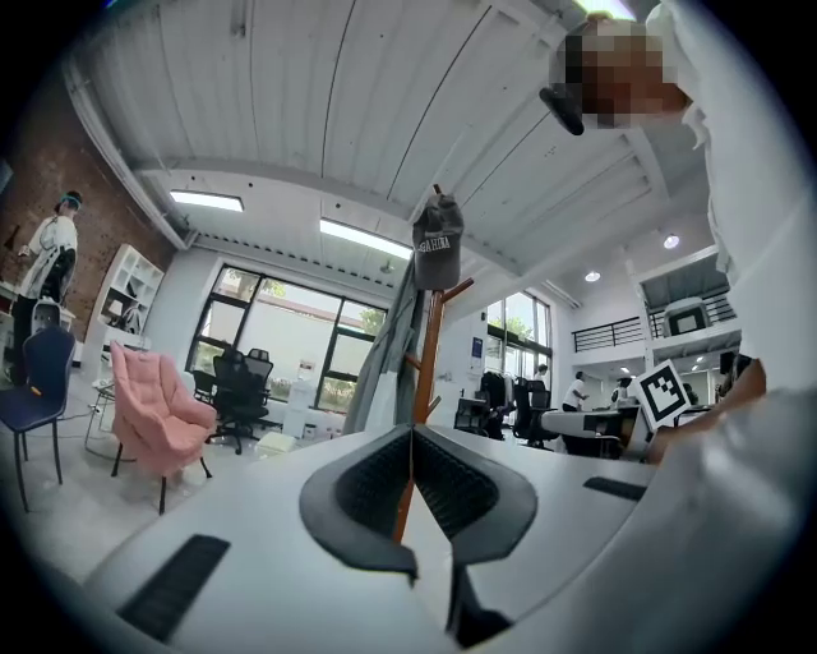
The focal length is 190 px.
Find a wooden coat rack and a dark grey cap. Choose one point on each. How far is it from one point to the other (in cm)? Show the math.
Wooden coat rack: at (423, 363), depth ≈ 42.8 cm
Dark grey cap: at (439, 249), depth ≈ 44.1 cm
Difference in the image plane ≈ 27.0 cm
Depth difference = 44.1 − 42.8 = 1.3 cm
Total distance = √(difference in the image plane² + depth difference²) = √(27.0² + 1.3²) = 27.0 cm
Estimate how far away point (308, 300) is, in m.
3.522
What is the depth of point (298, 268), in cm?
319.8
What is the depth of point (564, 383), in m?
6.095
